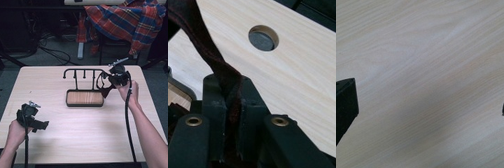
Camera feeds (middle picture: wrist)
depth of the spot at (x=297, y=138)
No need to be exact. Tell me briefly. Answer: 7cm from the camera.
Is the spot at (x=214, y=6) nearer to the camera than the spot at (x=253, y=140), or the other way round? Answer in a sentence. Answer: The spot at (x=253, y=140) is the nearer one.
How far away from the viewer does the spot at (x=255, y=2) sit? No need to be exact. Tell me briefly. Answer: About 35cm.
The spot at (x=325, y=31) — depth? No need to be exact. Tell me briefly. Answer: Roughly 36cm from the viewpoint.
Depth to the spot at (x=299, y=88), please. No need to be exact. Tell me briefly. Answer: Looks like 30cm.
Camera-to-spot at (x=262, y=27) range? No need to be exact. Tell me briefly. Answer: Somewhere near 34cm.
